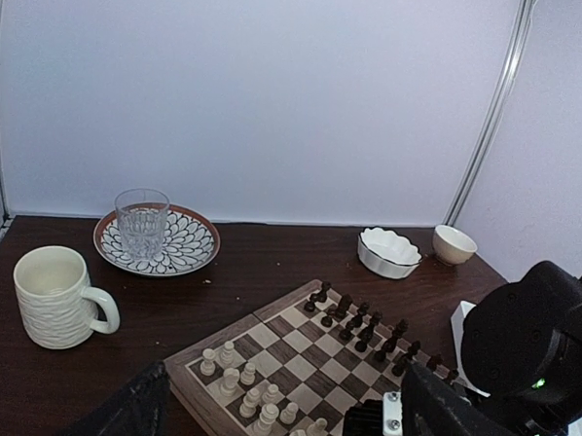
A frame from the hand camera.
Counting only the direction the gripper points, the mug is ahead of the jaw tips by 15.1 cm.
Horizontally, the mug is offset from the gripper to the left.
